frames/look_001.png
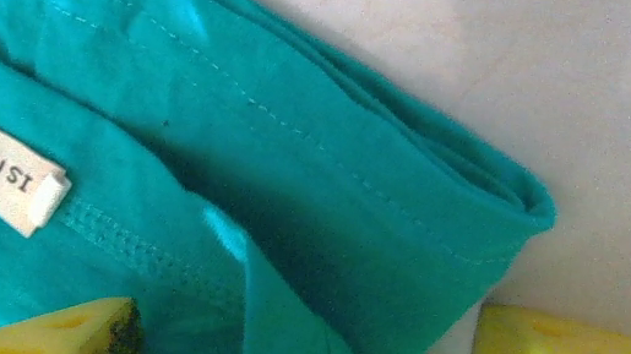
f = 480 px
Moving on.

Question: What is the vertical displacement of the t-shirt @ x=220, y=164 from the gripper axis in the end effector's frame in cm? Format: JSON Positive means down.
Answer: {"down_cm": -3.0}

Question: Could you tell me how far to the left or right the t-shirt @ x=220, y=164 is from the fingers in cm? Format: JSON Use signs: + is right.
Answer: {"right_cm": -1.7}

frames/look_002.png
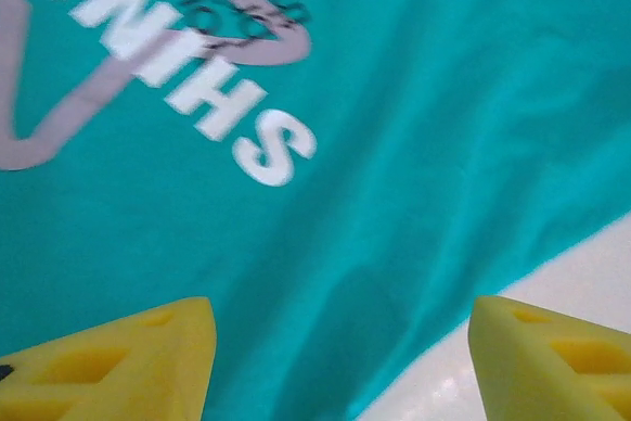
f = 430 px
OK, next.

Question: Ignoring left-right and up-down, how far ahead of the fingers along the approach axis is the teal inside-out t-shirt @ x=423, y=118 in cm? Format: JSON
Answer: {"result_cm": 13.0}

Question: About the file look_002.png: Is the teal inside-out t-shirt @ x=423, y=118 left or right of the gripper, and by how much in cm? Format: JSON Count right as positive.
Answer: {"right_cm": 4.1}

